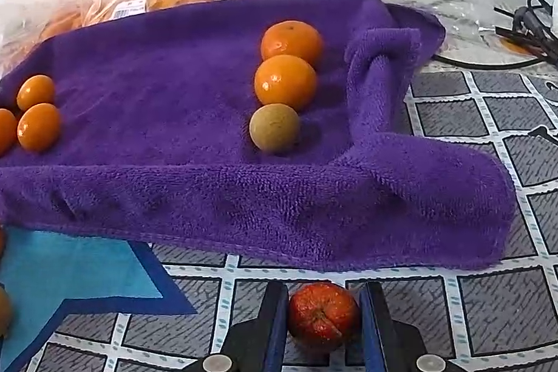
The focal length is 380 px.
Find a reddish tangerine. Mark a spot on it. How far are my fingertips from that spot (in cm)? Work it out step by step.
Where the fingertips would meet: pixel (326, 301), depth ≈ 12.9 cm
Reddish tangerine: pixel (322, 320), depth ≈ 10.7 cm
Ahead = object depth - fingertip depth = 10.7 - 12.9 = -2.2 cm
Right of the fingertips ≈ -0.1 cm
Down from the fingertips ≈ -0.1 cm
Total distance = sqrt(ahead^2 + right^2 + down^2) = sqrt((-2.2)^2 + (-0.1)^2 + (-0.1)^2) = 2.2 cm
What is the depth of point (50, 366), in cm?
11.3
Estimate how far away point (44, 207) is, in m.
0.148
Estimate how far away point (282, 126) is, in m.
0.173
